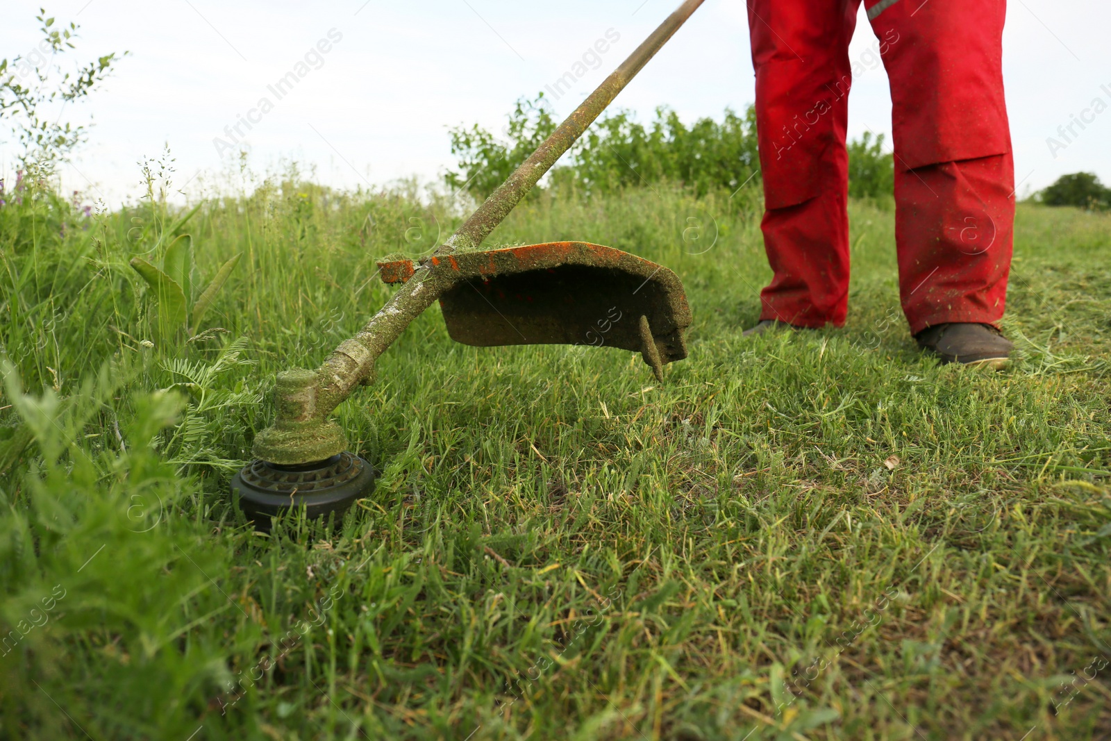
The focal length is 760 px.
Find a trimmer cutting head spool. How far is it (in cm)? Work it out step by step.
Position in the image: (303, 488)
Endpoints: (233, 494), (373, 479)
Size in the image = √((373 - 233)² + (494 - 479)²) = 141 px
Actual size ≈ 12.8 cm
Distance = focal length × actual size / size in the image = 760 × 12.8 / 141 = 69.0 cm
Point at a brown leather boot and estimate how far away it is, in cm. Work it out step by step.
Position in the image: (966, 344)
Endpoints: (914, 335), (1012, 349)
Size in the image = √((1012 - 914)² + (349 - 335)²) = 99 px
Actual size ≈ 14.4 cm
Distance = focal length × actual size / size in the image = 760 × 14.4 / 99 = 110.5 cm
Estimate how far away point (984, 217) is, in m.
1.101
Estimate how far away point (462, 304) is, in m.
0.846
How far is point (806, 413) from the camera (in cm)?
93.5
